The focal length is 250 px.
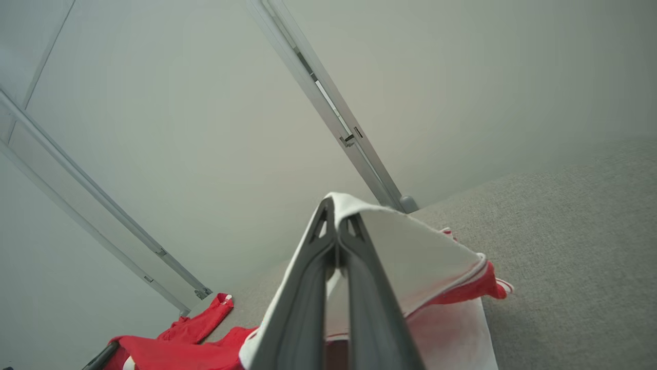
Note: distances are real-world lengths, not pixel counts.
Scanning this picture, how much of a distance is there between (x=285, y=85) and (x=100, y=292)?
954 millimetres

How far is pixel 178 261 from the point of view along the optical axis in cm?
103.5

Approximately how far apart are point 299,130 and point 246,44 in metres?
0.237

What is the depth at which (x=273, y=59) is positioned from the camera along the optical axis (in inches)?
23.75

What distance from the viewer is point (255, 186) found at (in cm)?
79.0

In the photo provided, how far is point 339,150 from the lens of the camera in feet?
2.242

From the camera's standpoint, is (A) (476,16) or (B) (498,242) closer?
(B) (498,242)

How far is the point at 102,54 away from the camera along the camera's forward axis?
66.1 centimetres

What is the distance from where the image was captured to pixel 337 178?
722 millimetres

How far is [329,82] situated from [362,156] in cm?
20.6

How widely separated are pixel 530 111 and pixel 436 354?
551 millimetres

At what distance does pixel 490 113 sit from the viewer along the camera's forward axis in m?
0.556

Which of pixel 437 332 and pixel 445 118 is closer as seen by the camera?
pixel 437 332

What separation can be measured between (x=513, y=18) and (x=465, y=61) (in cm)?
10.3

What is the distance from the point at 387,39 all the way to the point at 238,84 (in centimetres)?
37.6

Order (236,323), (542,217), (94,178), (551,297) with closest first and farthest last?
(551,297)
(542,217)
(236,323)
(94,178)

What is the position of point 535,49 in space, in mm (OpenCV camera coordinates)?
(403, -263, 479)

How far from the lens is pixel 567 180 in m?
0.305

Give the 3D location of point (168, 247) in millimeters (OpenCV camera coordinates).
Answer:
(-643, 255, 1009)

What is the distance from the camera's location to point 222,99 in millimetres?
676

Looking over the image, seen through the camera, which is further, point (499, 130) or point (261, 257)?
point (261, 257)

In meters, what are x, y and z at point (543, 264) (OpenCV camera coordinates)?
(0.210, 0.079, 0.242)

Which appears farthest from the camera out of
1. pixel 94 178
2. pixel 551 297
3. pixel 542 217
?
pixel 94 178
